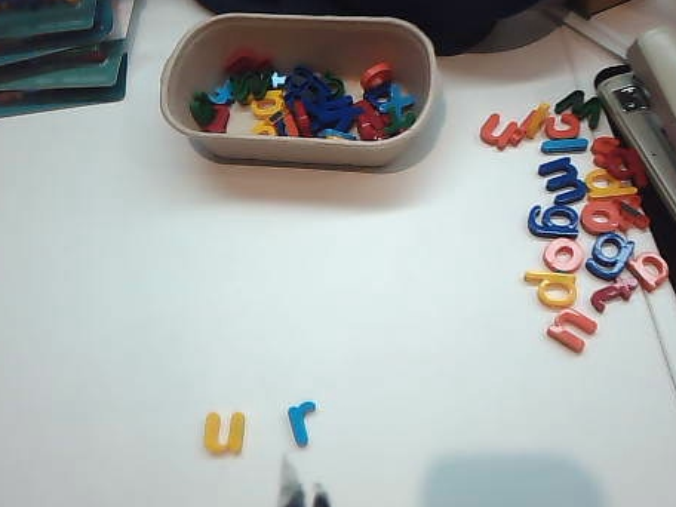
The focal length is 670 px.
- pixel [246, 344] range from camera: 0.431 meters
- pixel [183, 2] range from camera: 0.582 meters
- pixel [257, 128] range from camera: 0.500 meters
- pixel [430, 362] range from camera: 0.412 meters
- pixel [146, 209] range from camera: 0.487 meters
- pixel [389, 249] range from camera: 0.451 meters
